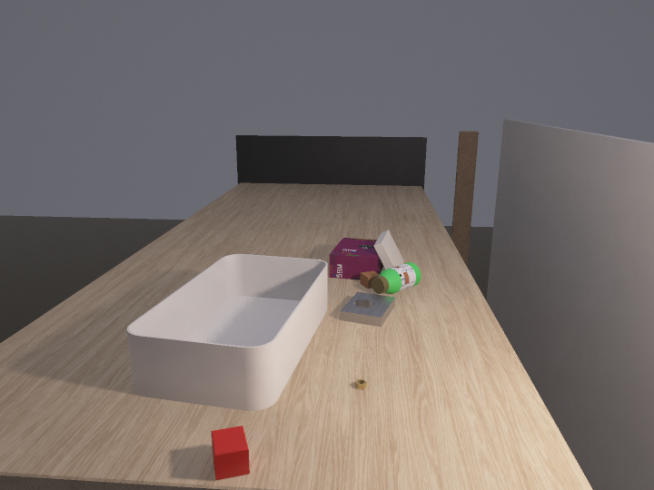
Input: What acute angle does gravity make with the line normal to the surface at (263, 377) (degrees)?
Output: 90°
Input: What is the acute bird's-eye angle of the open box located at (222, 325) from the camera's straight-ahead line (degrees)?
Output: 12°
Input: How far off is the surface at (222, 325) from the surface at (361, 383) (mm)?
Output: 266 millimeters
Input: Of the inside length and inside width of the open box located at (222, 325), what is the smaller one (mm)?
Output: 179 millimeters
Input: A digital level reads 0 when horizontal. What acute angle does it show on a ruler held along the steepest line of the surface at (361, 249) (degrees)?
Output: 0°
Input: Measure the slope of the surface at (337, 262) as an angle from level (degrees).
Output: 90°
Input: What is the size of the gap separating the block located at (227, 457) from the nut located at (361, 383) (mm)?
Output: 167 millimeters
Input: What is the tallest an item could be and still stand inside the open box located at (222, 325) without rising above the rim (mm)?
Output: 78 millimeters
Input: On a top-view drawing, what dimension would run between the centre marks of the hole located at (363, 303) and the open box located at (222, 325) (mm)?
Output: 209 millimeters
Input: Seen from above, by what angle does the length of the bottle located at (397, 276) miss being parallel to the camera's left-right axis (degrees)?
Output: 42°
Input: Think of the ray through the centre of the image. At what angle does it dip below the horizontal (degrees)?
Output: 16°
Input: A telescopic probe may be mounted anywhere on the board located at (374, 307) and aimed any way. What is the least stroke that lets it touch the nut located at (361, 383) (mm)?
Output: 172 millimeters
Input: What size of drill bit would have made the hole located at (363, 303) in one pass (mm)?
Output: 34 millimeters
